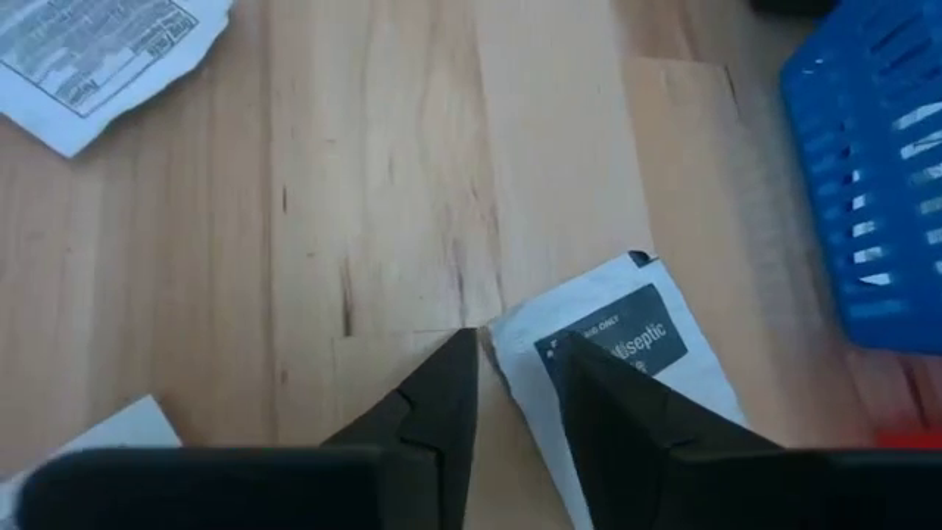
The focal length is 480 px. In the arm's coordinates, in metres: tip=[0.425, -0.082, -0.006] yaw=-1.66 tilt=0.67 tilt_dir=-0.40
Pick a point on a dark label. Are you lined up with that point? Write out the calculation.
Dark label: pixel (629, 326)
Where the gripper would land if it went straight down: (515, 348)
Offset right in the picture ≈ 0.030 m
Offset up in the picture ≈ 0.006 m
Picture right, in the arm's axes = (cos(yaw), sin(yaw)) = (cos(-1.66), sin(-1.66)) = (-0.089, -0.996)
Picture up, in the arm's axes = (-sin(yaw), cos(yaw)) = (0.996, -0.089)
Move = offset right · picture right + offset up · picture up = 0.030 · (-0.089, -0.996) + 0.006 · (0.996, -0.089) = (0.003, -0.030) m
Goal = tip + move = (0.425, -0.082) + (0.003, -0.030) = (0.428, -0.112) m
Length of the move = √(0.003² + (-0.030)²) = 0.030 m
Lined up (within 0.02 m)? 0.030 ≥ 0.02, so no
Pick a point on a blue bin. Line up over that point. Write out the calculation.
Blue bin: pixel (861, 75)
Where the gripper would land if it went straight down: (515, 348)
Offset right in the picture ≈ 0.083 m
Offset up in the picture ≈ 0.067 m
Picture right, in the arm's axes = (cos(yaw), sin(yaw)) = (cos(-1.66), sin(-1.66)) = (-0.089, -0.996)
Picture up, in the arm's axes = (-sin(yaw), cos(yaw)) = (0.996, -0.089)
Move = offset right · picture right + offset up · picture up = 0.083 · (-0.089, -0.996) + 0.067 · (0.996, -0.089) = (0.059, -0.089) m
Goal = tip + move = (0.425, -0.082) + (0.059, -0.089) = (0.484, -0.171) m
Length of the move = √(0.059² + (-0.089)²) = 0.107 m
Lined up to begin with (within 0.02 m)? 0.107 ≥ 0.02, so no
